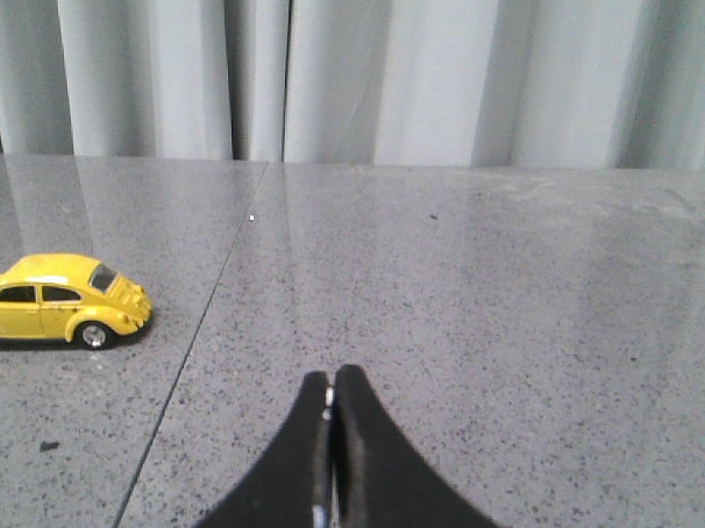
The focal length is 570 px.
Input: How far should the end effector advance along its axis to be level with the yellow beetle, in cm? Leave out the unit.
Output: 17.2
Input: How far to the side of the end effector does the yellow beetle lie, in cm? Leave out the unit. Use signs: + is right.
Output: -13.9
